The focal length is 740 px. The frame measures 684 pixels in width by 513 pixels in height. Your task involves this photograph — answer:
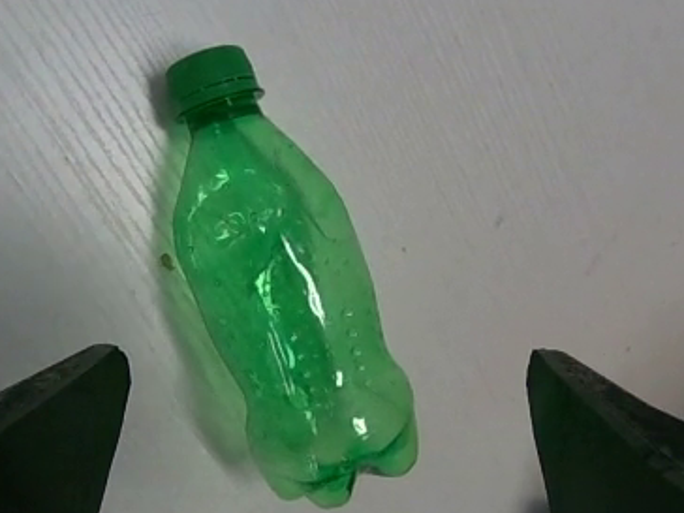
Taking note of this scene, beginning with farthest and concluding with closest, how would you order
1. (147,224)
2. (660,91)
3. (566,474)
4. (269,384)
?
(660,91)
(147,224)
(269,384)
(566,474)

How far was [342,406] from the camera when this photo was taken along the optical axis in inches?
9.69

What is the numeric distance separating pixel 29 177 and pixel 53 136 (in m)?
0.016

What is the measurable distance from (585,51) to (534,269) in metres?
0.107

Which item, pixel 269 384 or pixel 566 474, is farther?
pixel 269 384

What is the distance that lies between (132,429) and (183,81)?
127 millimetres

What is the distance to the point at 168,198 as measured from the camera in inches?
10.67

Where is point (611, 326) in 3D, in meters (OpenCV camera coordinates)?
(0.139, 0.036, 0.378)

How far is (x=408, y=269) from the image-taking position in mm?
320

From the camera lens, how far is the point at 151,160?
0.876 ft

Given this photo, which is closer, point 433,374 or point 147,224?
point 147,224

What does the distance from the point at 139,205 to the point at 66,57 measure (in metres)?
0.055

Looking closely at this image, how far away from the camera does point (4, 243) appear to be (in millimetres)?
247

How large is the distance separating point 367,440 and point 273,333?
49mm

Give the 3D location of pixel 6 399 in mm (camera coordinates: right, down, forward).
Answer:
(-51, 22, 112)

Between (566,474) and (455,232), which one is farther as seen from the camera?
(455,232)

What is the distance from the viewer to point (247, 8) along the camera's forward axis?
0.278 meters

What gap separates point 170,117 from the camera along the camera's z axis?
269 millimetres

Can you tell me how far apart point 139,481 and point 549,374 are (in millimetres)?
191

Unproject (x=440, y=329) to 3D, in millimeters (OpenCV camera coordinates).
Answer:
(44, 33, 330)

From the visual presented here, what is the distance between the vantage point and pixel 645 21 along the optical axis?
370mm

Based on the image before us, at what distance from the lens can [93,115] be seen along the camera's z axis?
0.257 metres

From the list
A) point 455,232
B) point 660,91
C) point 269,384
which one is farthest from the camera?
point 660,91
